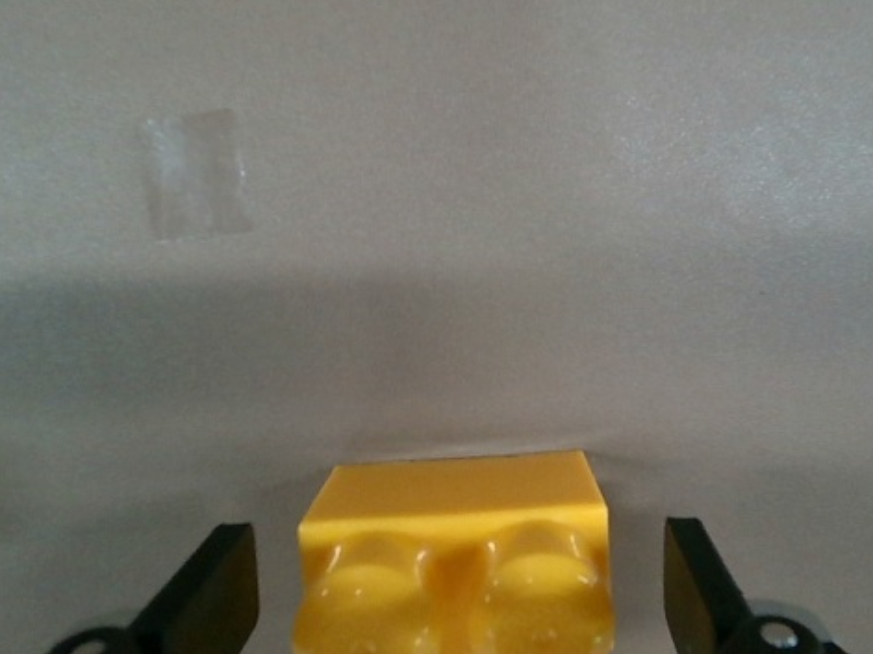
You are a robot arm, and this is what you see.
What distance lies between the yellow block located at (458, 577) and the tips of the gripper (cm)? About 2.1cm
